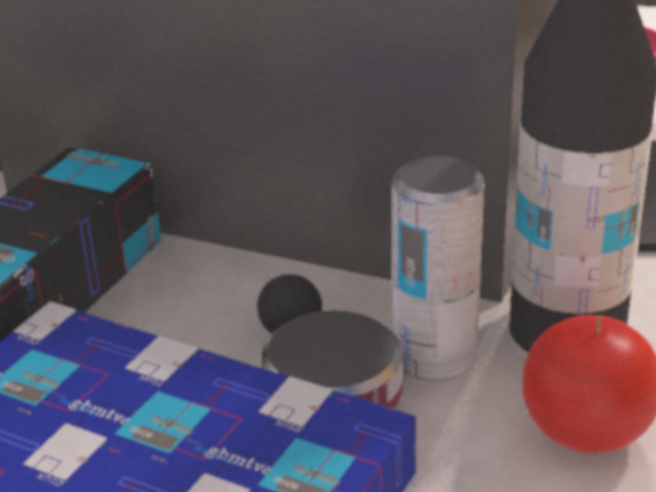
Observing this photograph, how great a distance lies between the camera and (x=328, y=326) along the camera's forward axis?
0.752m

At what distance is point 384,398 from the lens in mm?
716

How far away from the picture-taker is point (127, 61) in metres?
0.848

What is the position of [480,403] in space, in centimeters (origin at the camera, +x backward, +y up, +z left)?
(-74.0, -9.5, -9.2)

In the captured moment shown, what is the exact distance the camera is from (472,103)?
2.489 feet

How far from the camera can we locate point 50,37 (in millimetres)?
864

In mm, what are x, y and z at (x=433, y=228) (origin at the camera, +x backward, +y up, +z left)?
(-695, 10, -60)

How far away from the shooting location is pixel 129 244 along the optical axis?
34.11 inches

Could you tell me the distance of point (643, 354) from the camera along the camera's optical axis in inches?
26.32

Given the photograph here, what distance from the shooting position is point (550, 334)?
686mm

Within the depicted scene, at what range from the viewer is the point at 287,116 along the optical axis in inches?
32.22
